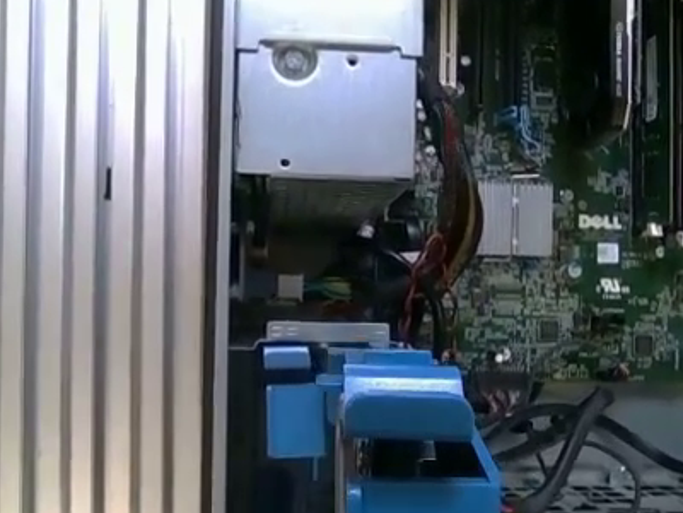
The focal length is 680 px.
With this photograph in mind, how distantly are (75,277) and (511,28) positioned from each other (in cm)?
29.1

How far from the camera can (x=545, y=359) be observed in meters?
0.39

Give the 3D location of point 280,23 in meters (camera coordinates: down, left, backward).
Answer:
(-0.080, 0.021, -0.239)

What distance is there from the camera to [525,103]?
39.9 cm

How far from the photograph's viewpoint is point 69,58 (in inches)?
15.70

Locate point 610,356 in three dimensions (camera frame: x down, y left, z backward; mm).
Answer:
(58, -156, -392)

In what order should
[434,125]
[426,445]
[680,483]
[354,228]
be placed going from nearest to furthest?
[426,445], [434,125], [354,228], [680,483]

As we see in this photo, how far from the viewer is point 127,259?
39.4 centimetres

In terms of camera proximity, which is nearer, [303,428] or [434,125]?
[303,428]

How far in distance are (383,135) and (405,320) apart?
0.402 feet

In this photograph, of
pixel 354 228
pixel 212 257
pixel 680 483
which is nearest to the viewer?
pixel 212 257

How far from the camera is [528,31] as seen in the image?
1.322 feet

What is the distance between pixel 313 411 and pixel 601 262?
0.763 ft

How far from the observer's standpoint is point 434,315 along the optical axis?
31.3 centimetres

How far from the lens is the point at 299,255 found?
14.65 inches

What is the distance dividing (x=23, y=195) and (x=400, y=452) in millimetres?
347

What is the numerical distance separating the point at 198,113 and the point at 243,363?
0.21 m

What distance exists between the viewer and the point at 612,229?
1.312 feet

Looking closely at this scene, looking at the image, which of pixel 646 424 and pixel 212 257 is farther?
pixel 646 424

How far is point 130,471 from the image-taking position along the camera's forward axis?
0.38 meters

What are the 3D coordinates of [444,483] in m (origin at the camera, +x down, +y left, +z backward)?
(0.035, -0.016, -0.103)

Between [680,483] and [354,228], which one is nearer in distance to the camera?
[354,228]

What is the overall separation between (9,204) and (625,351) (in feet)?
1.21
